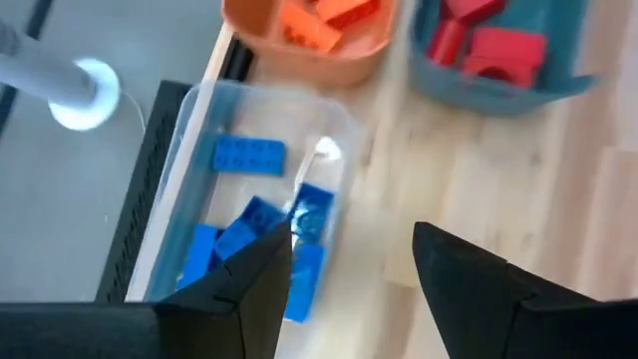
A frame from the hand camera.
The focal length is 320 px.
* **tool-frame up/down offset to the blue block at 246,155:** 1 in down
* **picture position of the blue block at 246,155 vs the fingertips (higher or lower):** higher
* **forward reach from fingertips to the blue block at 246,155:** 8 in
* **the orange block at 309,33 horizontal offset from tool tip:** 1 in to the left
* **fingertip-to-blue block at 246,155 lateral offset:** 3 in to the left
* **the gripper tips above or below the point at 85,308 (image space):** above
